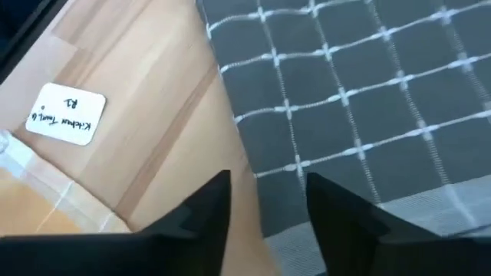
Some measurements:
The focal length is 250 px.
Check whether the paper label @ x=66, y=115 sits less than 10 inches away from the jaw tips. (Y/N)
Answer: Y
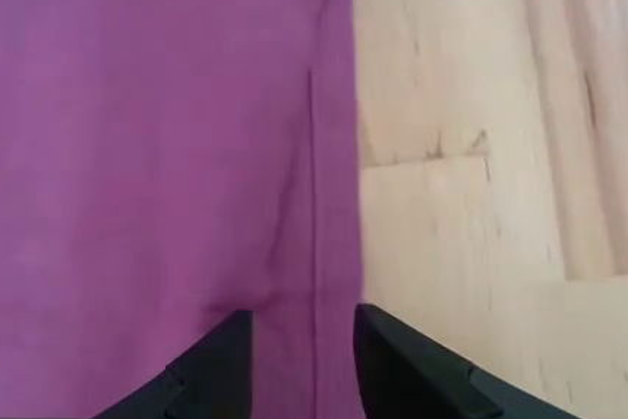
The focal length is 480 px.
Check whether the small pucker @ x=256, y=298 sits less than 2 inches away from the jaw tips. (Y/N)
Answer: Y
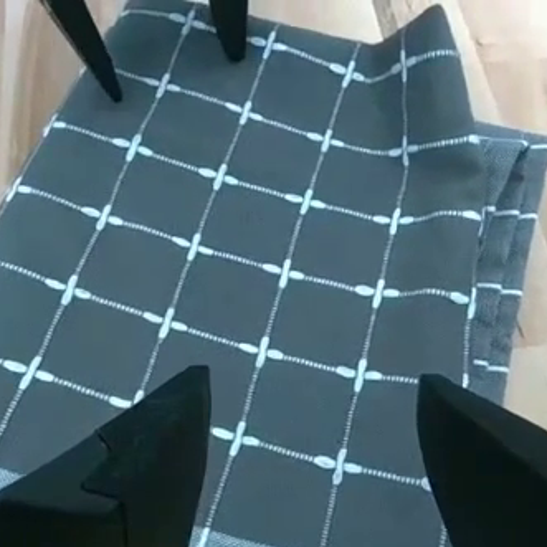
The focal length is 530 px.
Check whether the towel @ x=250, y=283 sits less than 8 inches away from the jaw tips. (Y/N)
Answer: Y
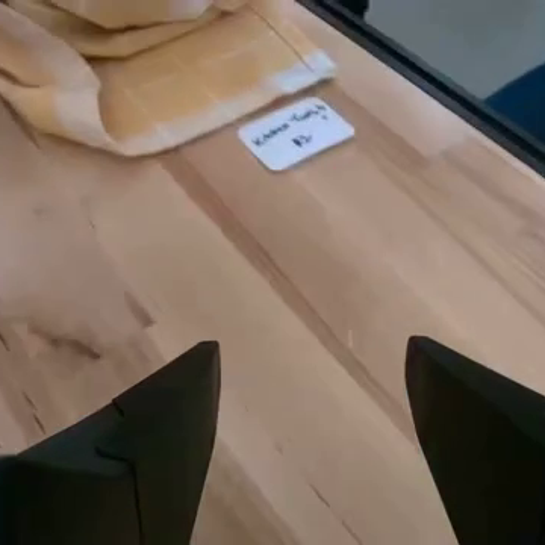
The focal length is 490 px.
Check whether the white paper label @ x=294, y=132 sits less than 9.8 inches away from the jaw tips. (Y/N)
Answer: Y
